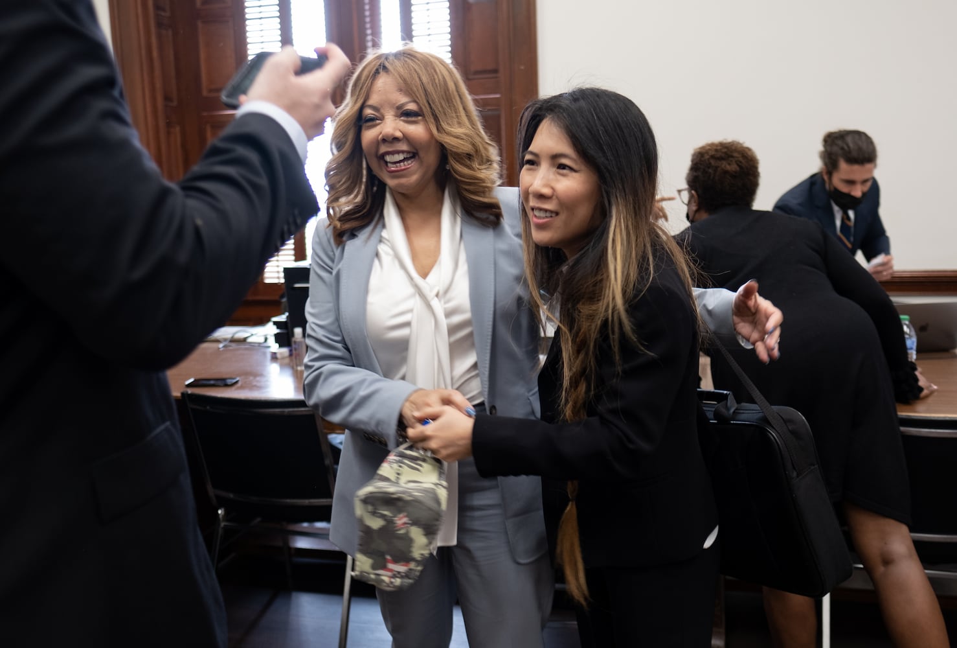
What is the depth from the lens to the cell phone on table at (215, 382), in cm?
306.8
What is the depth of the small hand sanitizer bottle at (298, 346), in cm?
328.9
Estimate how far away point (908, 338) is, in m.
2.834
